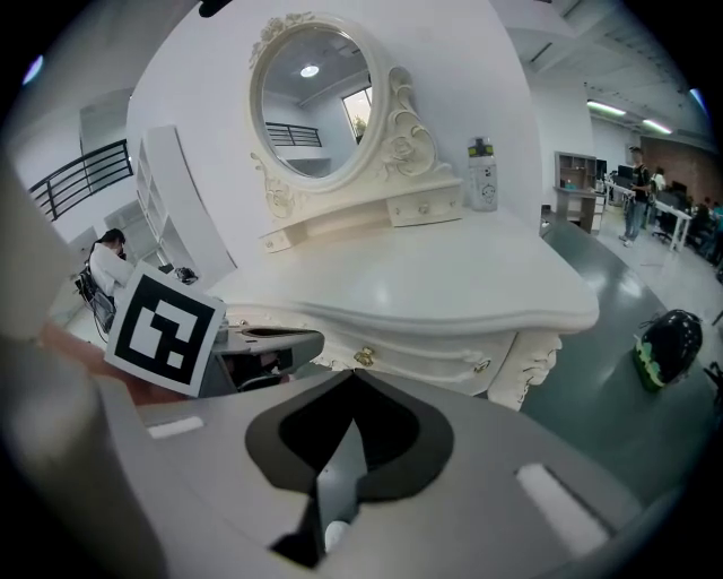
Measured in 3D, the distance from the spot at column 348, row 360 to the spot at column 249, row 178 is 0.872 m.
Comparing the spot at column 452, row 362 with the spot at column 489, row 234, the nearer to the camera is the spot at column 452, row 362.
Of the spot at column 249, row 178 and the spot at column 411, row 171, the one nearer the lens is the spot at column 411, row 171.
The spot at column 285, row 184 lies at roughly 0.562 m from the camera.
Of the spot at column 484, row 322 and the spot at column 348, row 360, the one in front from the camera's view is the spot at column 484, row 322.
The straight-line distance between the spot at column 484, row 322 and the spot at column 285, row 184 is 0.720 m.
